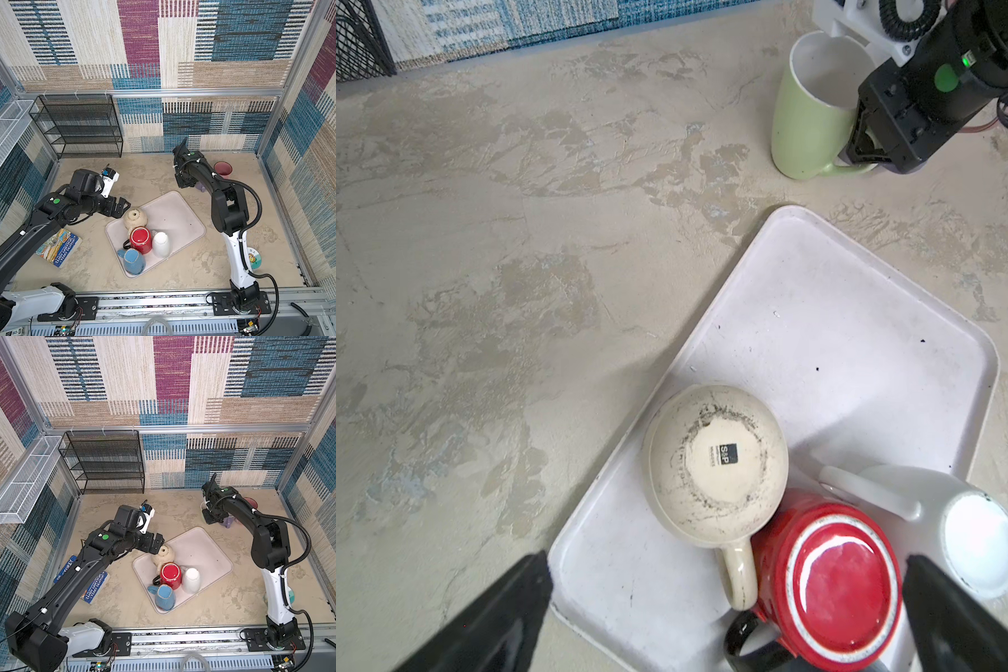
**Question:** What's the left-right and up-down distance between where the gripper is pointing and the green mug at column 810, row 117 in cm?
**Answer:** Right: 7.8 cm, then up: 9.2 cm

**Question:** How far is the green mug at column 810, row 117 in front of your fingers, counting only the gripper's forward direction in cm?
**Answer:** 30.5 cm

